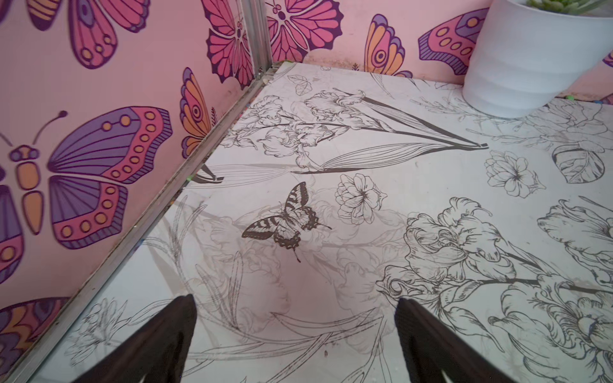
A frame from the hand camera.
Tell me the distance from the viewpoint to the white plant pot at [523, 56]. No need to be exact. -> 9 inches.
